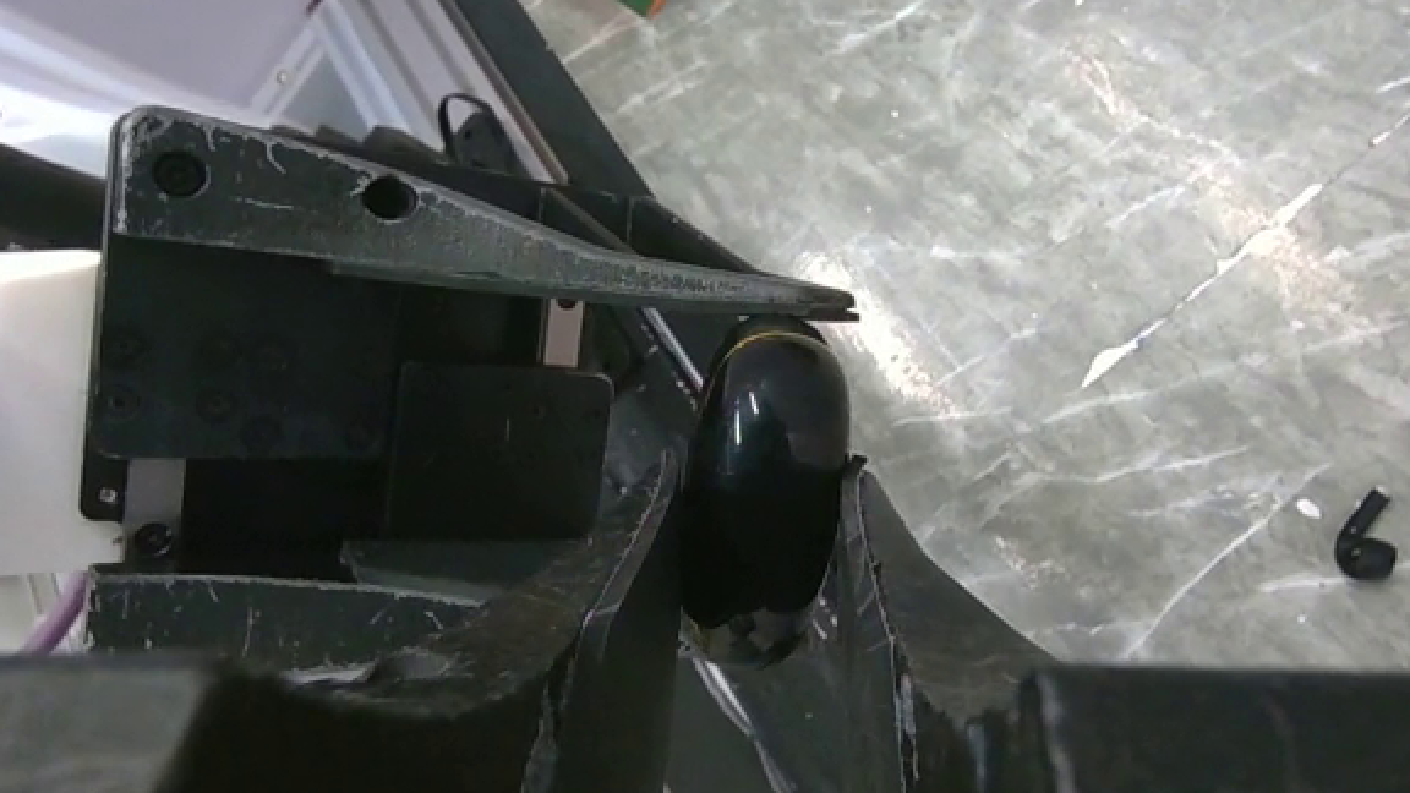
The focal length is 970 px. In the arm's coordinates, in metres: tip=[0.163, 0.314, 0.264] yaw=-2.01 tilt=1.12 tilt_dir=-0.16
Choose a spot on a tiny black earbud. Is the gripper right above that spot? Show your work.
Tiny black earbud: at (1362, 559)
Going straight down, the gripper lands at: (762, 490)
Offset right in the image ≈ 0.078 m
Offset up in the image ≈ -0.014 m
Image right, in the arm's axes = (cos(yaw), sin(yaw)) = (cos(-2.01), sin(-2.01)) = (-0.425, -0.905)
Image up, in the arm's axes = (-sin(yaw), cos(yaw)) = (0.905, -0.425)
Move = offset right × image right + offset up × image up = 0.078 × (-0.425, -0.905) + (-0.014) × (0.905, -0.425) = (-0.046, -0.065) m
New position = tip + move = (0.163, 0.314) + (-0.046, -0.065) = (0.117, 0.249) m
Distance to move = √((-0.046)² + (-0.065)²) = 0.080 m
Lined up (within 0.02 m)? 0.080 ≥ 0.02, so no
